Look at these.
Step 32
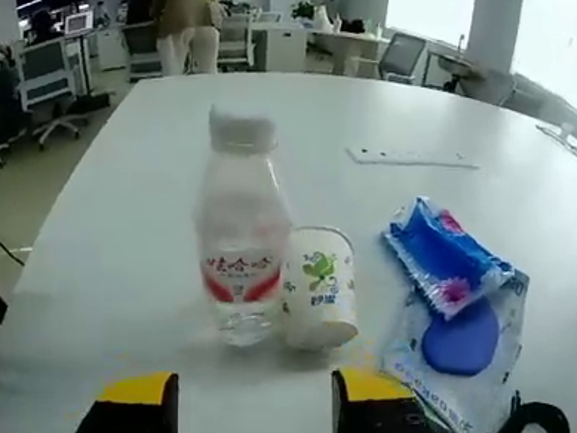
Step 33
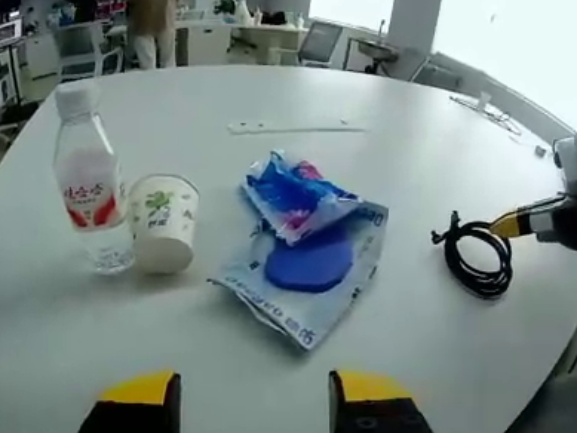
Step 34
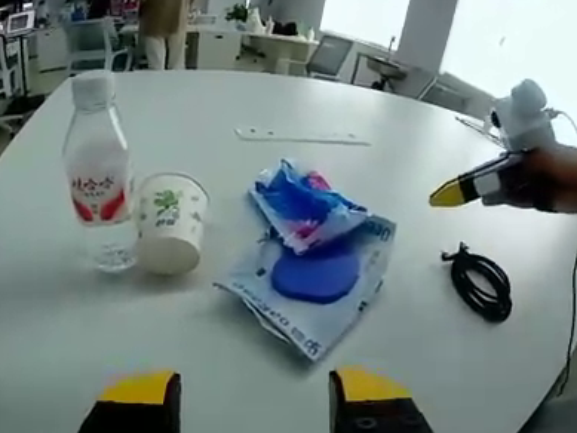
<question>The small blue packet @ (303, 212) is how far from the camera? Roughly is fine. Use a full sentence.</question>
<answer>The estimated depth of the small blue packet @ (303, 212) from the camera is 342 mm.</answer>
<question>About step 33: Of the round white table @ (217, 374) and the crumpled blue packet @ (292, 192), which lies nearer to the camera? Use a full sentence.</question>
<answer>The nearer to the camera, of the round white table @ (217, 374) and the crumpled blue packet @ (292, 192), is the round white table.</answer>
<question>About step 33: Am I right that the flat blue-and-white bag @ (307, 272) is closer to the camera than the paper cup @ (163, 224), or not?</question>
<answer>No</answer>
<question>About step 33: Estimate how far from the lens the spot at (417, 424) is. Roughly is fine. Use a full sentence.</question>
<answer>The camera is separated from the spot at (417, 424) by 61 mm.</answer>
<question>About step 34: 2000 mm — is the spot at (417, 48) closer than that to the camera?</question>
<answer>No</answer>
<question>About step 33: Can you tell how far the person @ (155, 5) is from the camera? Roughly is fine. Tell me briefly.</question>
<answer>From the lens, the person @ (155, 5) is about 1915 mm away.</answer>
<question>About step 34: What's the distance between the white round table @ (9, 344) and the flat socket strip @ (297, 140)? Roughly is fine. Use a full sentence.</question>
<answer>Measured in 3D, the distance from the white round table @ (9, 344) to the flat socket strip @ (297, 140) is 541 mm.</answer>
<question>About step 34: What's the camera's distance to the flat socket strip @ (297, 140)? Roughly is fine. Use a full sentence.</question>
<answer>Measured from the camera, the flat socket strip @ (297, 140) is 578 mm away.</answer>
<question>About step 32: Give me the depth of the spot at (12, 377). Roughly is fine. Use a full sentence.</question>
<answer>The spot at (12, 377) lies at roughly 156 mm from the camera.</answer>
